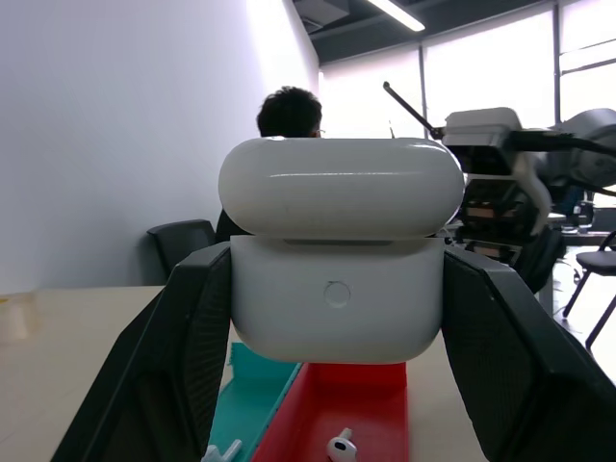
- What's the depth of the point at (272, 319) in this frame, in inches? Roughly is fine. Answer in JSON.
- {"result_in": 3}
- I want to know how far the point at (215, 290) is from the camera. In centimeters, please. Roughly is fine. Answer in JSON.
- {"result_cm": 8}
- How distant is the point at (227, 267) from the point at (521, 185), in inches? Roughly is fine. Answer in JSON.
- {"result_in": 9}
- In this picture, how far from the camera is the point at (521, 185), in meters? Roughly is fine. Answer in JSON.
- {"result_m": 0.26}
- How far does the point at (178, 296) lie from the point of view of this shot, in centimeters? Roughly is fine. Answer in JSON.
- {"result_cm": 7}
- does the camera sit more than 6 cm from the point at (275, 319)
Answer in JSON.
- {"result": true}
